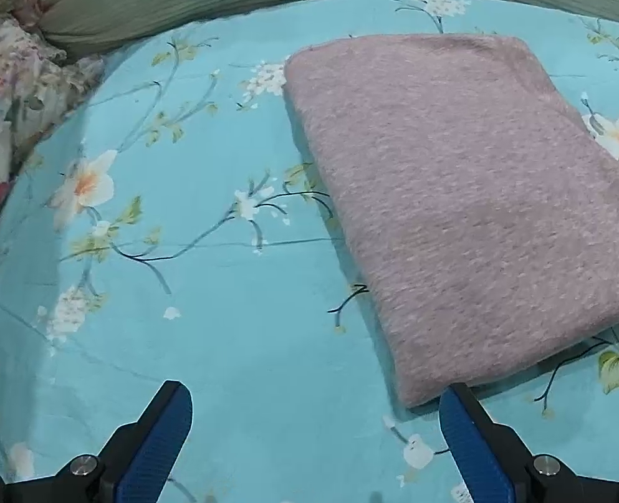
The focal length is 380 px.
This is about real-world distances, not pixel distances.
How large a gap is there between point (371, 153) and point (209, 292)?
6.39 inches

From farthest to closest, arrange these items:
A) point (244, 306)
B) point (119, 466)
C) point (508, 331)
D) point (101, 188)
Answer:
point (101, 188)
point (244, 306)
point (508, 331)
point (119, 466)

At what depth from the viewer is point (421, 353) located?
0.677 feet

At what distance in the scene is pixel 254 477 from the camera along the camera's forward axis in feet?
0.678

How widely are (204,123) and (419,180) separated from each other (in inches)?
9.85

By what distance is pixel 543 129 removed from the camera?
9.93 inches

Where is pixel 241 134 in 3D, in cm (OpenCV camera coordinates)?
(-6.9, -11.9, 37.4)

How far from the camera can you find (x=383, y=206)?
256 millimetres

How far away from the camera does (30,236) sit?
36.9 cm

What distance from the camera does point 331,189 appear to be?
11.23 inches

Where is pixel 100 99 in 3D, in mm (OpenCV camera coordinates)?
(-303, -227, 469)

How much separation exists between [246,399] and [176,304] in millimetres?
98

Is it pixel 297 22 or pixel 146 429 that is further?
pixel 297 22

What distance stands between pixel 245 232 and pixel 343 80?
0.545 ft

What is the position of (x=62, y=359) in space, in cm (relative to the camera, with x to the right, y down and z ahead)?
(-21.7, 9.0, 27.6)

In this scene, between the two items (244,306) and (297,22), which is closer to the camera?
(244,306)

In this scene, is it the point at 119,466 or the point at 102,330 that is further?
the point at 102,330

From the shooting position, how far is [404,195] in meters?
0.254

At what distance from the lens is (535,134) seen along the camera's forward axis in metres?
0.251

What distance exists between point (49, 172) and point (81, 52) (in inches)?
10.32

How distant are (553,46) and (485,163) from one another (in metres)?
0.307

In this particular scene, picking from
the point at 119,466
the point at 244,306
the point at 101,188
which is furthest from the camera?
the point at 101,188

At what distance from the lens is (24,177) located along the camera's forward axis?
43.7cm
